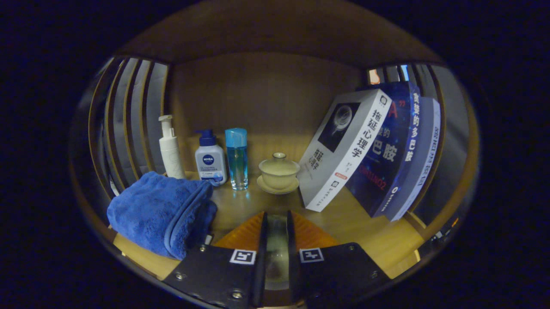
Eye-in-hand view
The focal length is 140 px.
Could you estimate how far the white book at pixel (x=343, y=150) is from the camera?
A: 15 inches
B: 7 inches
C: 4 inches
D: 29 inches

B

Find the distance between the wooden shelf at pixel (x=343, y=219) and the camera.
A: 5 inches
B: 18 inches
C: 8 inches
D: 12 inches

C

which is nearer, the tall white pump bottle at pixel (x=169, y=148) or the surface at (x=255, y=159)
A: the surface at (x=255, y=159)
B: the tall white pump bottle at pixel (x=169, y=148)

B

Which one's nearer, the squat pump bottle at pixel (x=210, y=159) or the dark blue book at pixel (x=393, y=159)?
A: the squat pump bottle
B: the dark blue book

B

